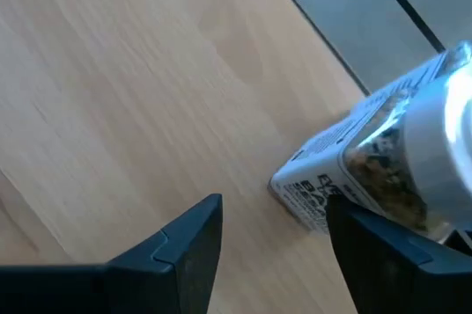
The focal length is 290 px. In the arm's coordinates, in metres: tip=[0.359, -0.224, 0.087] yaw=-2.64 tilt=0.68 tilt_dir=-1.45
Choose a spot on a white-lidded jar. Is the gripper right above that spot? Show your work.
White-lidded jar: pixel (465, 126)
Where the gripper would land: (242, 213)
Offset right in the picture ≈ 0.029 m
Offset up in the picture ≈ 0.016 m
Picture right, in the arm's axes = (cos(yaw), sin(yaw)) = (cos(-2.64), sin(-2.64)) = (-0.877, -0.481)
Picture up, in the arm's axes = (-sin(yaw), cos(yaw)) = (0.481, -0.877)
Move = offset right × picture right + offset up × picture up = 0.029 × (-0.877, -0.481) + 0.016 × (0.481, -0.877) = (-0.018, -0.028) m
Goal = tip + move = (0.359, -0.224) + (-0.018, -0.028) = (0.341, -0.252) m
Distance to move = √((-0.018)² + (-0.028)²) = 0.033 m
Lined up (within 0.02 m)? 0.033 ≥ 0.02, so no
